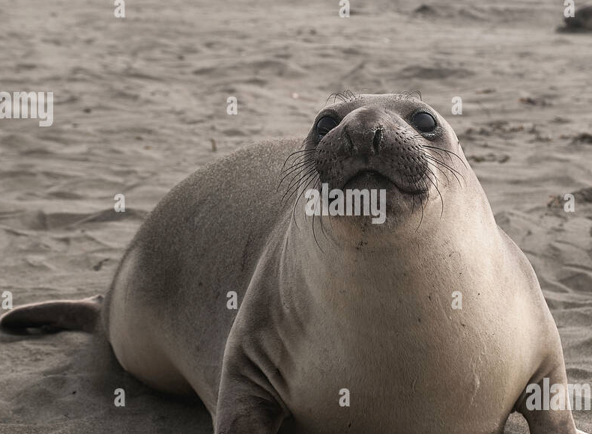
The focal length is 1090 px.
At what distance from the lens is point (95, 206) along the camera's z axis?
551 centimetres

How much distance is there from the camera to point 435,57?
30.9 ft

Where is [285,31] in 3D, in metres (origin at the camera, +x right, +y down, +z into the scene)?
(-0.10, -1.80, 10.66)

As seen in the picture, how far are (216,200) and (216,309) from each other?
0.44 metres

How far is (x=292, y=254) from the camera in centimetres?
272

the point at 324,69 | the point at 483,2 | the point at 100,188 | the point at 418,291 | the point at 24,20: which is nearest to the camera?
the point at 418,291

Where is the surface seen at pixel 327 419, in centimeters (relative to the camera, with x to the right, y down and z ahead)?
(8, 50, 266)

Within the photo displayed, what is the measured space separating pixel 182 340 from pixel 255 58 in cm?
602

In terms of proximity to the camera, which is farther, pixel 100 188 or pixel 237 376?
pixel 100 188

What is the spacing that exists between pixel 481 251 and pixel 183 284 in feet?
3.85

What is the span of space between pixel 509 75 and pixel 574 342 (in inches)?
212

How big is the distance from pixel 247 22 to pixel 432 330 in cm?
906

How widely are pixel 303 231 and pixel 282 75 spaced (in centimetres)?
603

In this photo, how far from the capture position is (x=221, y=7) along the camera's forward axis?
1230 centimetres

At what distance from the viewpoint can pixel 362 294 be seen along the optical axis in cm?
249

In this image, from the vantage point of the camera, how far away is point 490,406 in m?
2.67

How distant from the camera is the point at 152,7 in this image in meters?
12.1

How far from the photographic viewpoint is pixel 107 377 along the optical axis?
3710 millimetres

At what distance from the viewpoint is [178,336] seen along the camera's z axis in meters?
3.41

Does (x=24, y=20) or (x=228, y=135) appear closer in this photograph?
(x=228, y=135)

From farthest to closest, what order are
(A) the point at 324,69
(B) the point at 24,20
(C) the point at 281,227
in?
(B) the point at 24,20 > (A) the point at 324,69 > (C) the point at 281,227

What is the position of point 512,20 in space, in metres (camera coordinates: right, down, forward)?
(2.46, -2.24, 12.37)

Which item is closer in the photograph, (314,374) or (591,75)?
(314,374)
